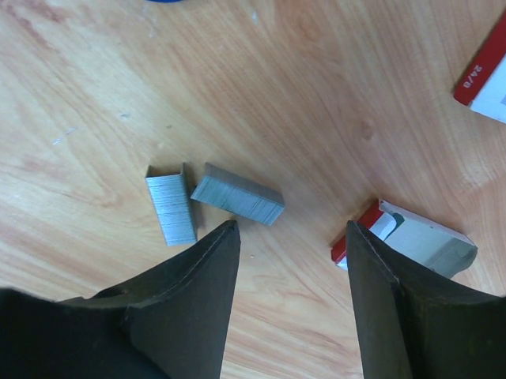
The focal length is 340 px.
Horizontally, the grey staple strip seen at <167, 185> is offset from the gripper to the left.
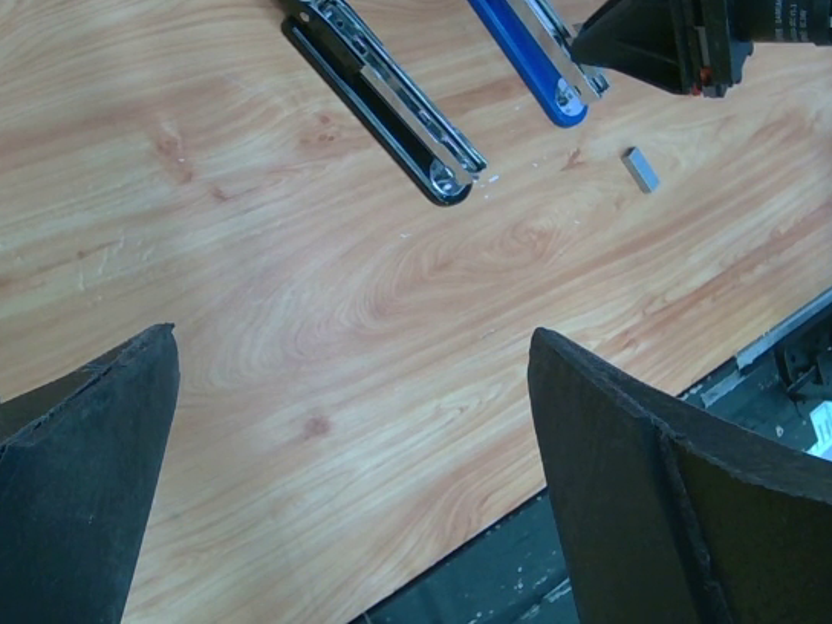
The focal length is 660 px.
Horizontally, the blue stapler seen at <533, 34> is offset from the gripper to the right.
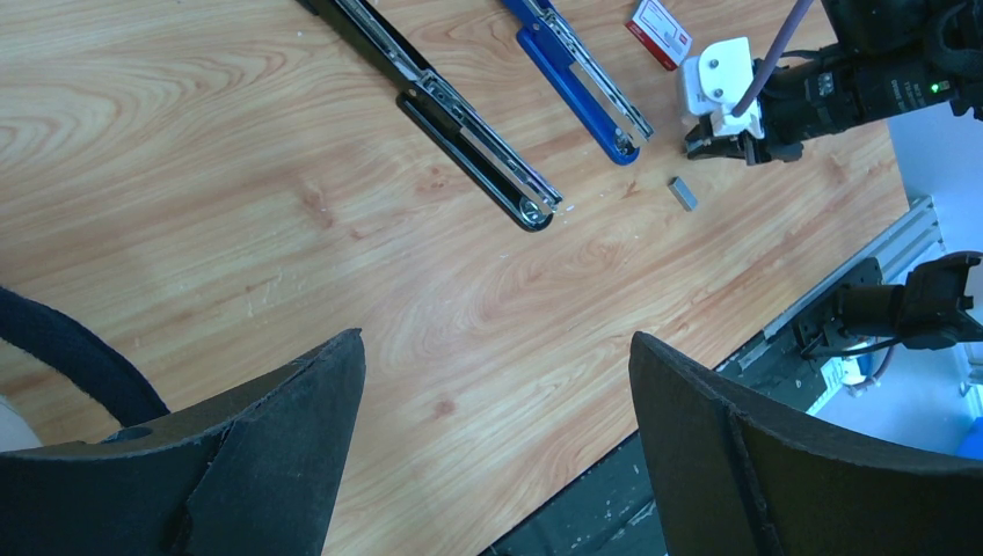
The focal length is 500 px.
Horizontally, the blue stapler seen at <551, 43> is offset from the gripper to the right.
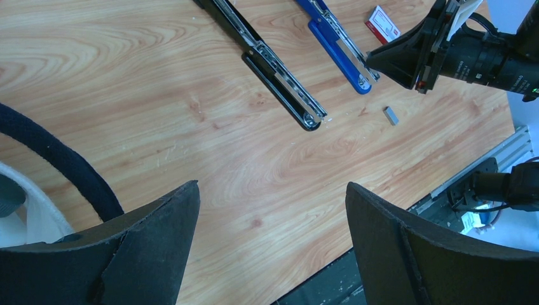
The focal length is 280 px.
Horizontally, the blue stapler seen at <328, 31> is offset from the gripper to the right.
